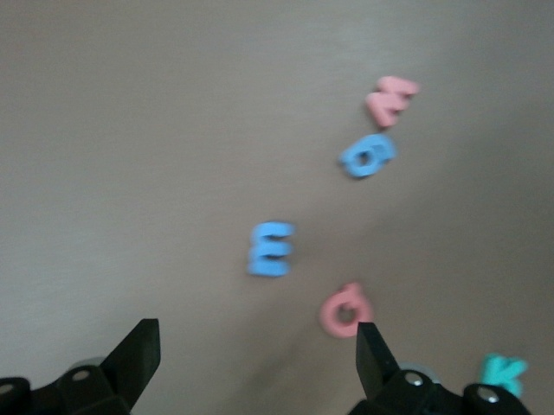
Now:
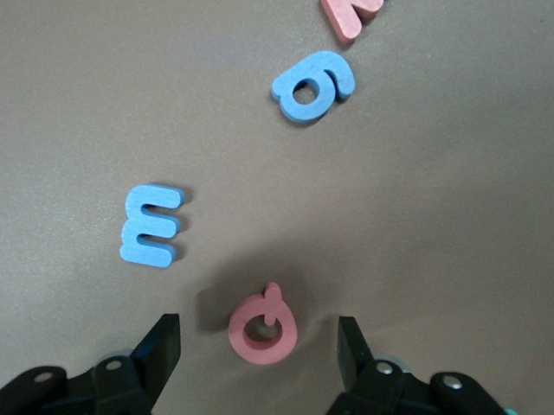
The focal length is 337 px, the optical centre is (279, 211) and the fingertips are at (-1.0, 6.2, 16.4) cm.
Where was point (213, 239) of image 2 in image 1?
[309, 255]
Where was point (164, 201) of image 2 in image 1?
[279, 232]
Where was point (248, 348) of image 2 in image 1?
[335, 326]
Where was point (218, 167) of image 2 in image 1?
[309, 208]
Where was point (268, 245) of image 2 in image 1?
[345, 257]
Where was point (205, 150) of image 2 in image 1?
[300, 197]
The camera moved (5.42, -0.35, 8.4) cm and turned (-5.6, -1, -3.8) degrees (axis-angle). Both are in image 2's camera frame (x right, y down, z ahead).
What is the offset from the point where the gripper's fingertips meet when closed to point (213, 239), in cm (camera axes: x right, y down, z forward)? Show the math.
Same point in image 1: (309, 255)
Lens distortion: small
Corrected for the turn = (309, 255) rotated by (5.6, 1, 3.8) degrees = (313, 224)
Shift in x = 313 - 213 = 100 px
Pixels from centre = 313 - 279 = 34 px
Depth = (focal length * move right - pixels from centre * move ahead) / shift = (337 * 5.42 - 34 * 8.4) / 100 = (1826.54 - 285.6) / 100 = 1540.94 / 100 = 15.4 cm
Right of the camera = (x - centre x) * depth / focal length = (213 - 279) * 15.4 / 337 = -3.0 cm
Down from the camera = (y - centre y) * depth / focal length = (239 - 211) * 15.4 / 337 = 1.3 cm
Offset = (right, down, depth) - fingertips = (-3.0, 1.3, 15.4) - (-1.0, 6.2, 16.4) = (-2.0, -4.9, -1.0) cm
Would the fingertips close on that exact spot? no
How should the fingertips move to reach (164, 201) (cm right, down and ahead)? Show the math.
Same point in image 1: (279, 232)
Lens distortion: small
Corrected for the turn = (279, 232) rotated by (5.6, 1, 3.8) degrees = (285, 199)
Shift in x = 285 - 164 = 121 px
Pixels from centre = 285 - 279 = 6 px
Depth = (focal length * move right - pixels from centre * move ahead) / shift = (337 * 5.42 - 6 * 8.4) / 121 = (1826.54 - 50.4) / 121 = 1776.14 / 121 = 14.7 cm
Right of the camera = (x - centre x) * depth / focal length = (164 - 279) * 14.7 / 337 = -5.0 cm
Down from the camera = (y - centre y) * depth / focal length = (201 - 211) * 14.7 / 337 = -0.4 cm
Offset = (right, down, depth) - fingertips = (-5.0, -0.4, 14.7) - (-1.0, 6.2, 16.4) = (-4.0, -6.6, -1.7) cm
Would the fingertips close on that exact spot? no
